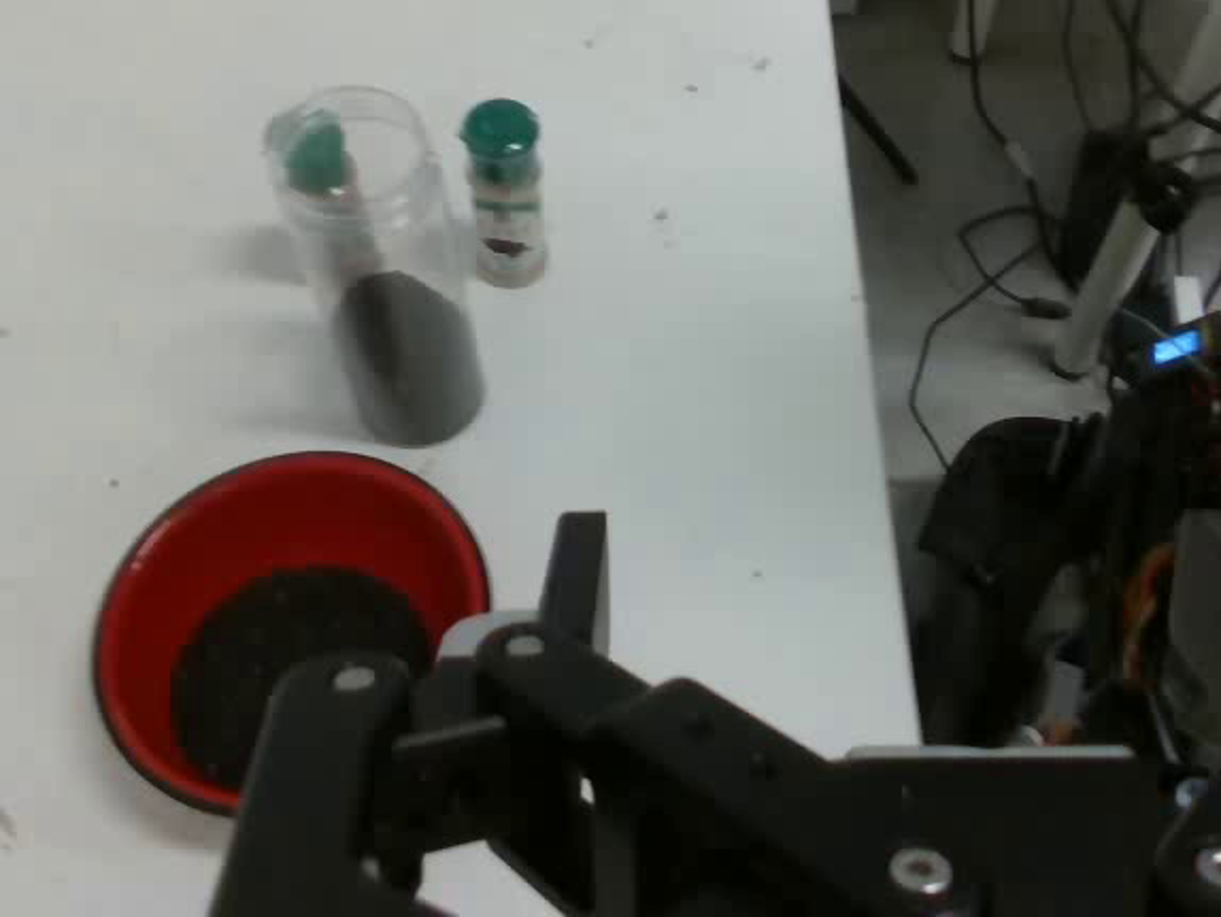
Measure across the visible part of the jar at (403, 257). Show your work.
Real span ≈ 6.1 cm
Edge pixels: (315, 290), (455, 239)
Apparent span = √((455 − 315)² + (290 − 239)²) = 149 px
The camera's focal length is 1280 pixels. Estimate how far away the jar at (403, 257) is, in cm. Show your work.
Depth = focal length × real span / apparent span = 1280 × 6.1 / 149 = 52.4 cm
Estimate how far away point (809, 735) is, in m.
0.563
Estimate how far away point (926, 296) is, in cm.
142.7
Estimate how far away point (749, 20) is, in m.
0.787
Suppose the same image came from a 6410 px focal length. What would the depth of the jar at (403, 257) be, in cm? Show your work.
Depth = focal length × real span / apparent span = 6410 × 6.1 / 149 = 262.4 cm
